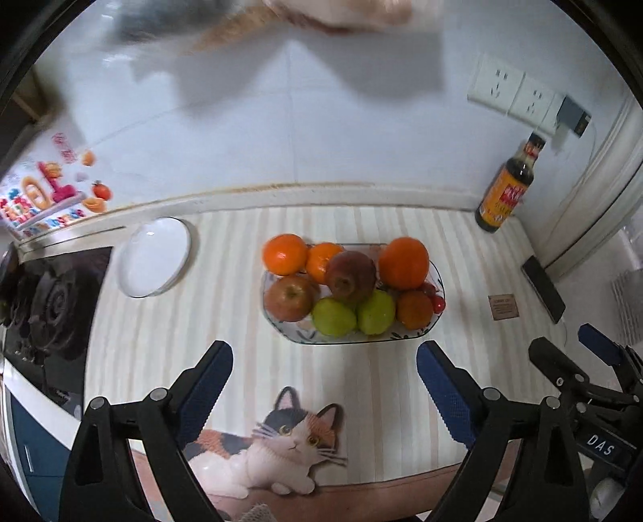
Prompt: Does moving the dark brownish fruit at (351, 272) a short way to the left in the image take it farther from the small card at (503, 305)?
a. yes b. no
Response: a

Prompt: Two claims: the dark brownish fruit at (351, 272) is to the left of the small card at (503, 305), or the dark brownish fruit at (351, 272) is to the right of the small card at (503, 305), from the camera's view. Which direction appears in the false claim: right or left?
a. left b. right
Response: b

